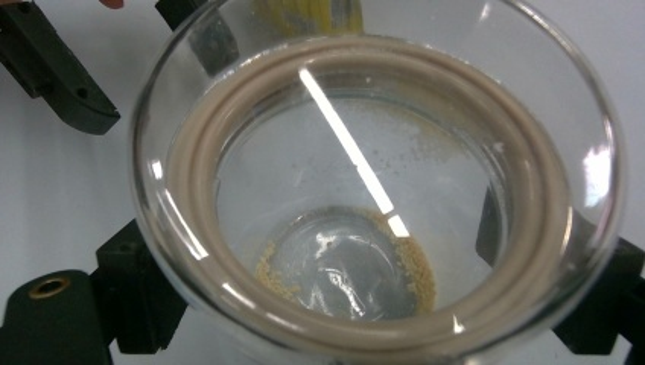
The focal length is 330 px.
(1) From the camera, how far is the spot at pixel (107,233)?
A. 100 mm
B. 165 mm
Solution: B
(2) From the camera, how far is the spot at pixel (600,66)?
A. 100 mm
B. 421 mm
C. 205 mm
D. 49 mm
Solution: C
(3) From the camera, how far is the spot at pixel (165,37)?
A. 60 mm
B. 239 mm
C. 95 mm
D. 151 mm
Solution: B
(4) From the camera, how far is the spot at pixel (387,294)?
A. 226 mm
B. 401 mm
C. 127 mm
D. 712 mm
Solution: C
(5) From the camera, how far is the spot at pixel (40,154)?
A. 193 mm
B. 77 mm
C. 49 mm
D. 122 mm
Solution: A
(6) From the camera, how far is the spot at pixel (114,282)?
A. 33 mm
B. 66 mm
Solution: B
